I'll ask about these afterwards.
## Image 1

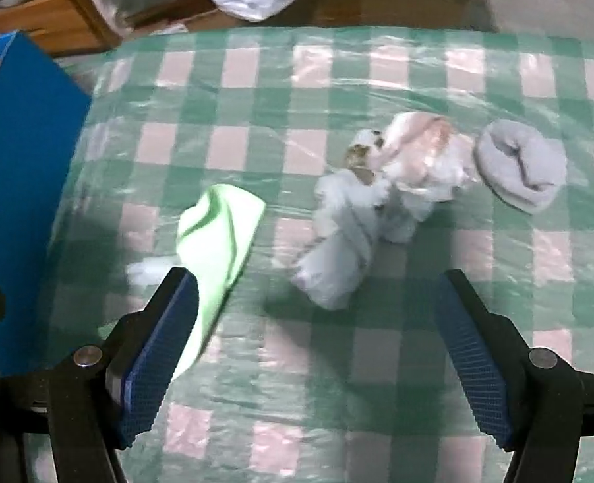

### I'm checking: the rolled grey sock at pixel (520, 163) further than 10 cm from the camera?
yes

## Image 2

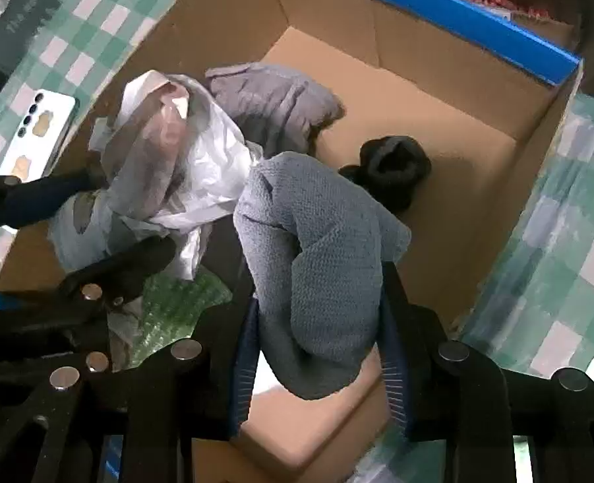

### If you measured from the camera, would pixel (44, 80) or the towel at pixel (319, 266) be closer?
towel at pixel (319, 266)

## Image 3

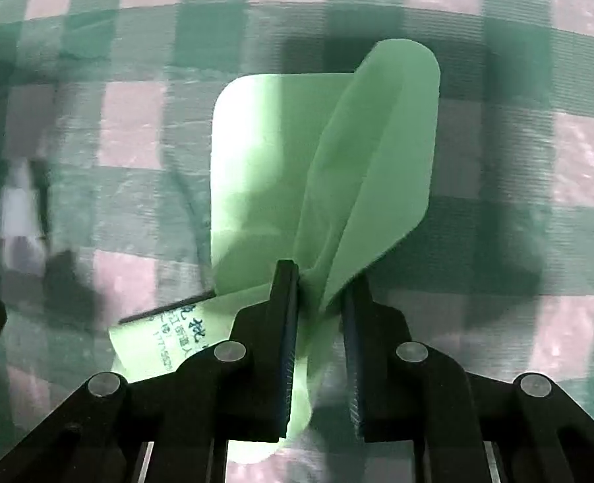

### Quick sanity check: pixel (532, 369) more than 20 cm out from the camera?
no

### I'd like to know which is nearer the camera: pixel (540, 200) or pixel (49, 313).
pixel (540, 200)

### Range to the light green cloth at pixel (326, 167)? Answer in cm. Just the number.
12.7

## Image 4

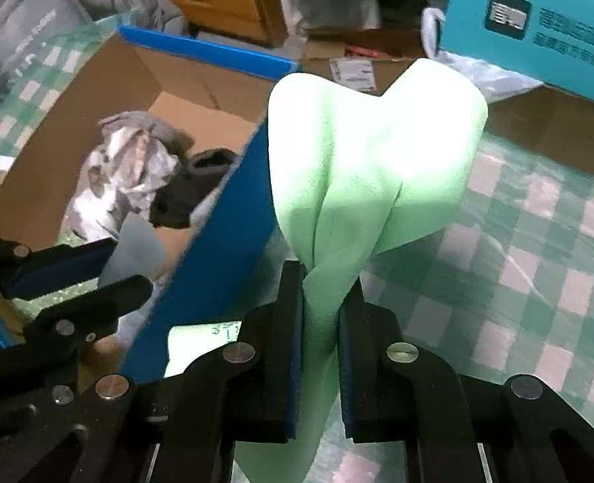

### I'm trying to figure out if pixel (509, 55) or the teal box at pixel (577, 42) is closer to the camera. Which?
teal box at pixel (577, 42)

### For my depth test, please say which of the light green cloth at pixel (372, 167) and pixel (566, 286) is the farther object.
pixel (566, 286)

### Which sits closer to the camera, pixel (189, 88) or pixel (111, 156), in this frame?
pixel (111, 156)

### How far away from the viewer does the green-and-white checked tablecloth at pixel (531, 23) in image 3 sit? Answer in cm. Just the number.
11.9

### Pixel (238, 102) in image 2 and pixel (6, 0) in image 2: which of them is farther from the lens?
pixel (6, 0) in image 2

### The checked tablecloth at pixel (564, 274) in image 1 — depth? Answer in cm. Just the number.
23.7

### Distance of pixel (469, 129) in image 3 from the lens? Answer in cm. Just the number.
13.2

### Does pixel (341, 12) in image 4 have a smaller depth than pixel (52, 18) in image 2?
no

